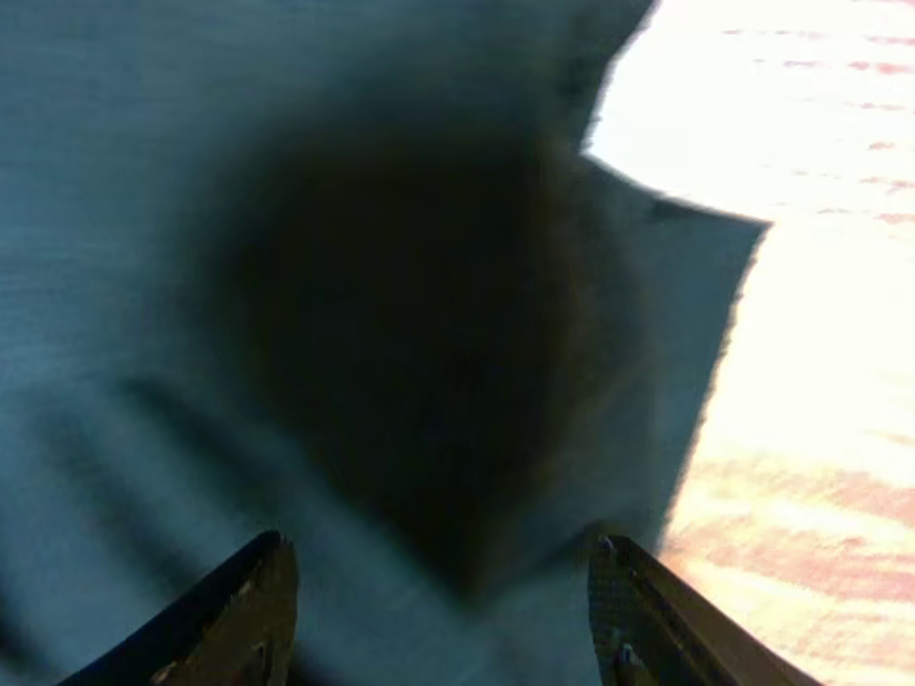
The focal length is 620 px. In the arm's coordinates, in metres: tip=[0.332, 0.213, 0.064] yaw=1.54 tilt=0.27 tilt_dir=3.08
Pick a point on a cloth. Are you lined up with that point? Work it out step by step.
Cloth: at (206, 334)
Spot straight below the gripper: (439, 428)
Offset right in the image ≈ -0.062 m
Offset up in the image ≈ 0.025 m
Image right, in the arm's axes = (cos(yaw), sin(yaw)) = (cos(1.54), sin(1.54)) = (0.031, 1.000)
Image up, in the arm's axes = (-sin(yaw), cos(yaw)) = (-1.000, 0.031)
Move = offset right · image right + offset up · image up = -0.062 · (0.031, 1.000) + 0.025 · (-1.000, 0.031) = (-0.027, -0.061) m
Target = tip + move = (0.332, 0.213) + (-0.027, -0.061) = (0.305, 0.152) m
Distance to move = √((-0.027)² + (-0.061)²) = 0.067 m
Lined up (within 0.02 m)? 0.067 ≥ 0.02, so no
